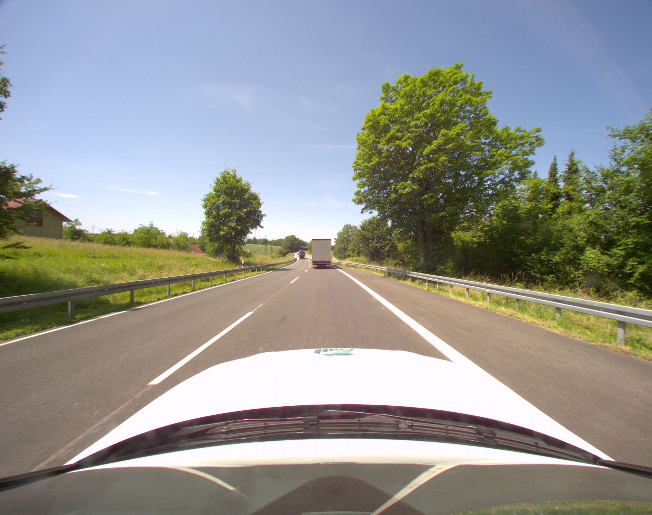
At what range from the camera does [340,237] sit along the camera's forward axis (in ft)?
251

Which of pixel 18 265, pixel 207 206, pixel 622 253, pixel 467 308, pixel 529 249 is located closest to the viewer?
pixel 467 308

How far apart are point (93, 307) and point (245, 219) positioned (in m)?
21.1

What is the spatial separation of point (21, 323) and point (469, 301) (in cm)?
1321

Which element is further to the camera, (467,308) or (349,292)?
(349,292)

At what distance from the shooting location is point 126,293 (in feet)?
33.8

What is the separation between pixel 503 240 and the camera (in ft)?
60.7

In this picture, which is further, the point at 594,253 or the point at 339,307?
the point at 594,253

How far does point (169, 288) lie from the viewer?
12866 millimetres

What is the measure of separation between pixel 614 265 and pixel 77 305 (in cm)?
2146

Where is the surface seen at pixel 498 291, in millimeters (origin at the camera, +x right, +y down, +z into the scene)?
(5725, 1185, 8306)

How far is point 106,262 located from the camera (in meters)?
13.2

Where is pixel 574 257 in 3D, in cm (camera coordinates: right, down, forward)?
(1382, 10, 1381)

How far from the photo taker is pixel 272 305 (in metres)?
7.53

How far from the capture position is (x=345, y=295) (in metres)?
9.19

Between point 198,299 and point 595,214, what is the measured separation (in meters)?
19.3

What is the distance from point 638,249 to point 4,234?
2312 centimetres

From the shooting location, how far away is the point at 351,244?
74.5 meters

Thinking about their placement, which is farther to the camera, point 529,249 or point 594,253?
point 529,249

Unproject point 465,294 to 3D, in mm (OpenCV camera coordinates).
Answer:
(5718, 1587, 10299)

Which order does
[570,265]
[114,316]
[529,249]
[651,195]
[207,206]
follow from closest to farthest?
[114,316] → [651,195] → [570,265] → [529,249] → [207,206]

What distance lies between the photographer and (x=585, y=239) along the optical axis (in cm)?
1186

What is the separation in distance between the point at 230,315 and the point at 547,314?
827 cm
